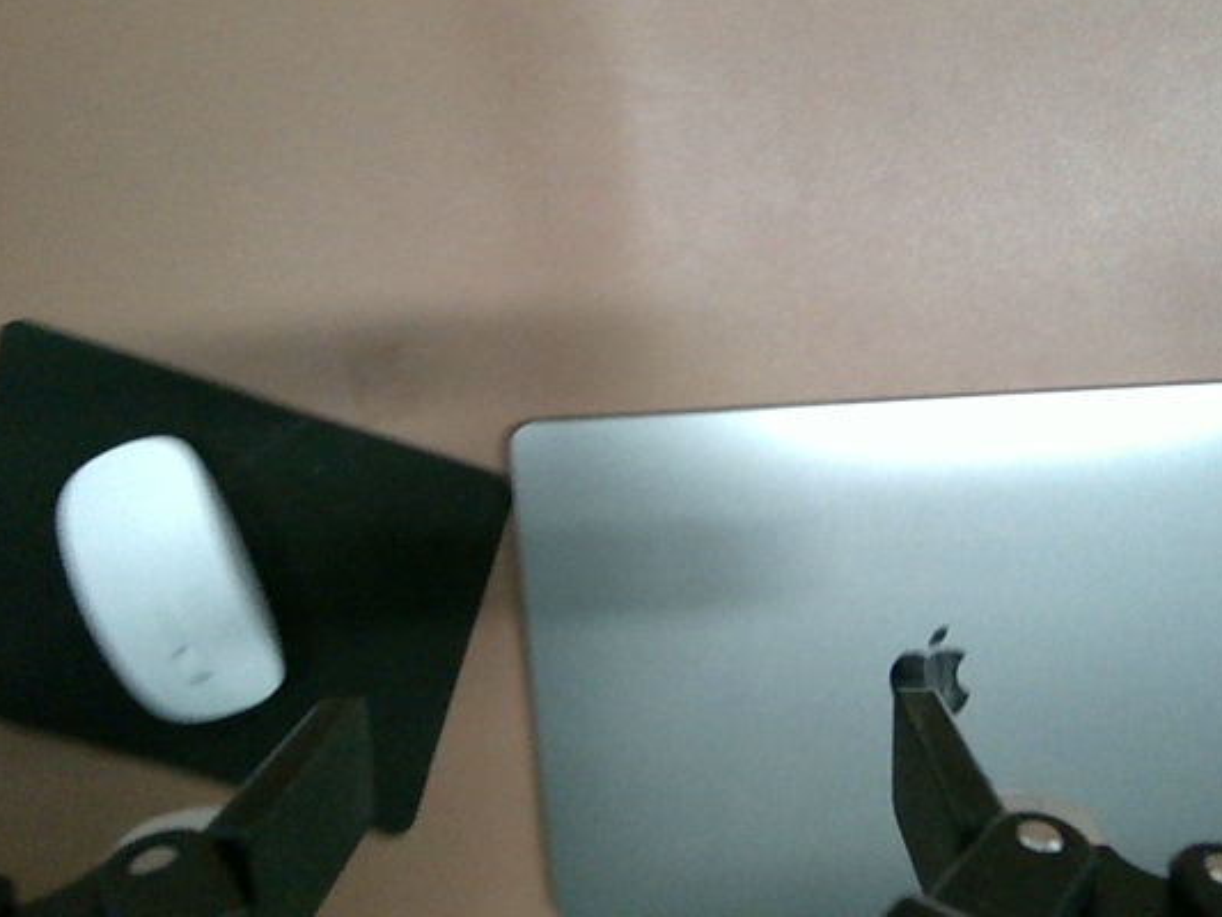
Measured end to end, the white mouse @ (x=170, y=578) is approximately 111 mm.
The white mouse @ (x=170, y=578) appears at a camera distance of 326 mm.
